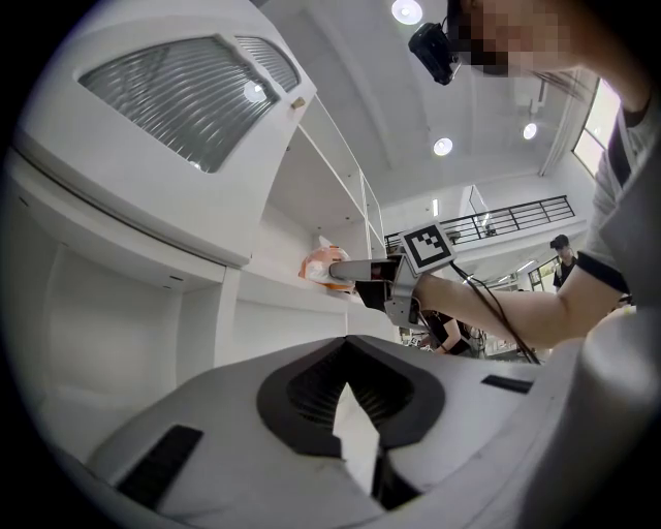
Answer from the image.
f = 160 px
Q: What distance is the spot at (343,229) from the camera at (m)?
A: 0.566 meters
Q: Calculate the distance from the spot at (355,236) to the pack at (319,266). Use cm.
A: 30.1 centimeters
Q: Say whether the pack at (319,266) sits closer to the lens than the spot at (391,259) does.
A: no
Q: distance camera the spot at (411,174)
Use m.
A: 2.572 meters
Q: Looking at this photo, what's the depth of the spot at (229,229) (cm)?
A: 11.5 centimeters
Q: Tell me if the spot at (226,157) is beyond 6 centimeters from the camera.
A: yes
